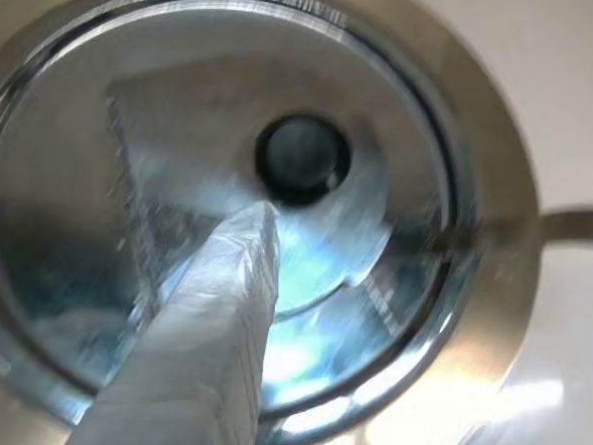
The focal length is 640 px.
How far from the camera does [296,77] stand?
0.310m

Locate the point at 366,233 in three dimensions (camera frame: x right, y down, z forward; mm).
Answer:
(32, 5, 289)

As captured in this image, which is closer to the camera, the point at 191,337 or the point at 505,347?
the point at 191,337

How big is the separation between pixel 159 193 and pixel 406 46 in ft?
0.451

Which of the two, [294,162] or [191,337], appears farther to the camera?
[294,162]

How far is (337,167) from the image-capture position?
0.296m

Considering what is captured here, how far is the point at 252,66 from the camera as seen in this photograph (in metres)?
0.312

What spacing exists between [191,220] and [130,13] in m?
0.102

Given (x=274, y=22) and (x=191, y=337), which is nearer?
(x=191, y=337)

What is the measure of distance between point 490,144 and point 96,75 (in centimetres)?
18.0

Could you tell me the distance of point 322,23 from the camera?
320 millimetres

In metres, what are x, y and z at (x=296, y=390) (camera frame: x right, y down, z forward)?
(0.001, 0.071, 0.272)

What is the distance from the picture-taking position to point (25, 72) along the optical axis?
30.5 centimetres

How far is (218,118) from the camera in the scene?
0.996 ft

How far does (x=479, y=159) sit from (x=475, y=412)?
0.117 m

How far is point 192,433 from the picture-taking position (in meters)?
0.074

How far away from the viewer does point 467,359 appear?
0.274 meters

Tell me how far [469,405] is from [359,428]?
4.9 centimetres

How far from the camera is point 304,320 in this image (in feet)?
0.926

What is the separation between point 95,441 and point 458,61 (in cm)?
28.3

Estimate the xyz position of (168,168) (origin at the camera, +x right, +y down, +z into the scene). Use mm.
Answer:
(-54, -23, 297)
